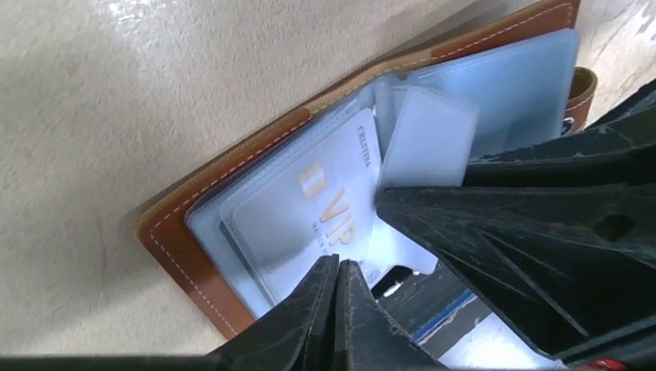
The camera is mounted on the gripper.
pixel [84, 34] depth estimate (centimeters): 9.7
pixel [603, 21] depth estimate (centimeters): 22.3
pixel [9, 102] depth estimate (centimeters): 9.6
pixel [624, 55] depth estimate (centimeters): 26.0
pixel [130, 41] depth estimate (centimeters): 10.3
pixel [410, 69] depth estimate (centimeters): 14.6
sensor-to-pixel [545, 110] distance (centimeters): 17.2
